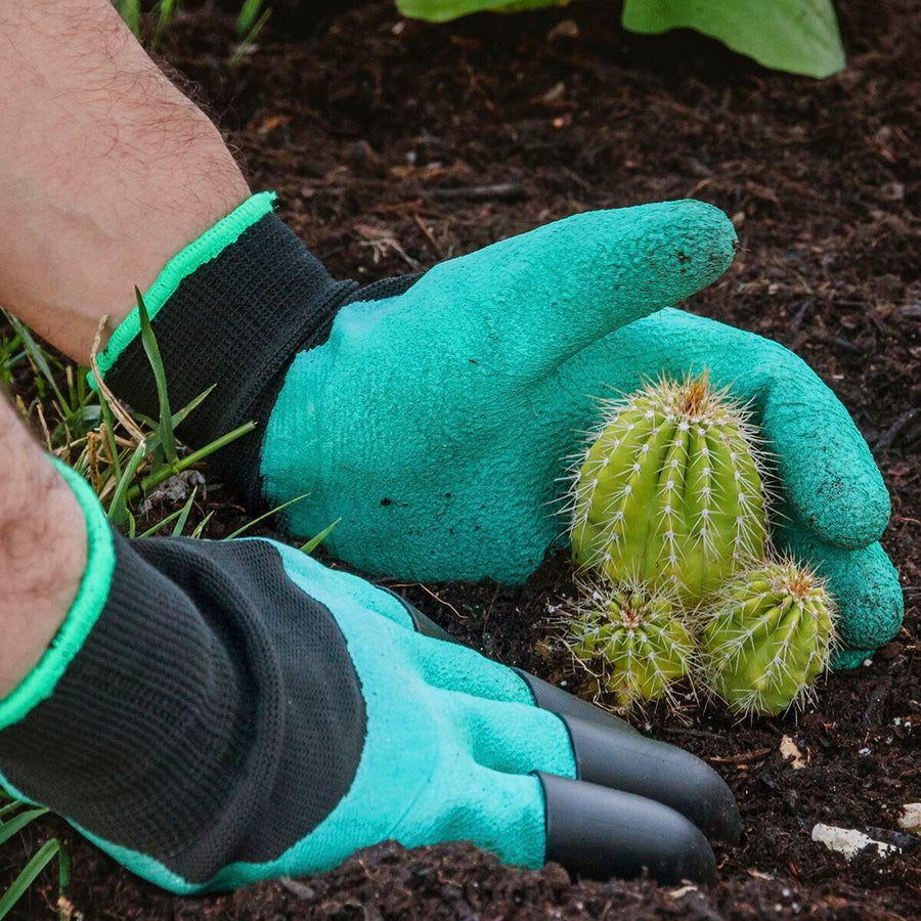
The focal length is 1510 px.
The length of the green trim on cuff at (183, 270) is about 74 mm.
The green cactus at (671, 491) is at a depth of 387 mm.
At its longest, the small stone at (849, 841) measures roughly 22 mm.
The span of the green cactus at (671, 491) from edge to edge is 55 mm.
